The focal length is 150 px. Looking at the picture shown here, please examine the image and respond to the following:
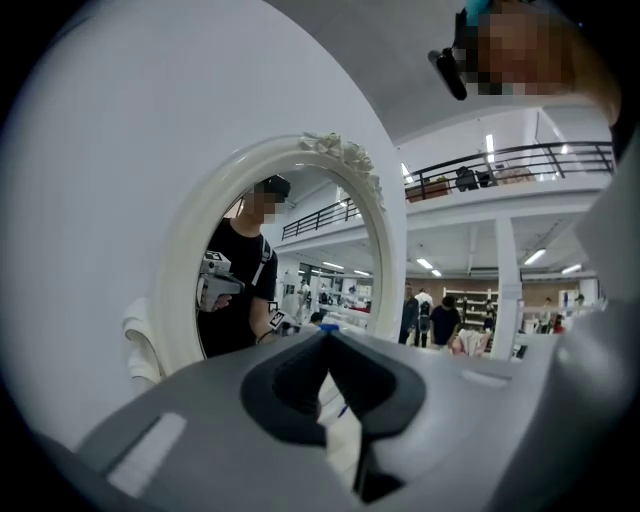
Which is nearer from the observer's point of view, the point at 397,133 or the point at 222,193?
the point at 222,193

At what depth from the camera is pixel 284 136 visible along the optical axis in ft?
0.705

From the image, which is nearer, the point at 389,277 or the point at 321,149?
the point at 321,149

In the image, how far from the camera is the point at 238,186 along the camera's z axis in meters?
0.173

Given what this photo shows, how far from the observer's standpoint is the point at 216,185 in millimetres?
152

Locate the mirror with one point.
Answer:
(290,261)

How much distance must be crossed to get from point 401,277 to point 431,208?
2.301 meters

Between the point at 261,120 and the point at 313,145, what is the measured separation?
10.4 cm

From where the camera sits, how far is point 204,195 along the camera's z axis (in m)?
0.143

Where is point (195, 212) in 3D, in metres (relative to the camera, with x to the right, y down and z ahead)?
(-0.148, -0.049, 0.138)

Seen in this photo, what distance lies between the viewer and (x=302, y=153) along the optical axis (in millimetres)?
241

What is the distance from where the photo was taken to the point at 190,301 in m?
0.143

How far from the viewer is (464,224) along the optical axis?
1.886 meters

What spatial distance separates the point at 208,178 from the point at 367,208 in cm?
38.3

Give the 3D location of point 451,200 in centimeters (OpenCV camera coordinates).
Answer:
(201.1, -87.2, 192.1)

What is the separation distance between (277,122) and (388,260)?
1.447ft

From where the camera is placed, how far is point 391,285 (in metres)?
0.436

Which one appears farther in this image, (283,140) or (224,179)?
(283,140)
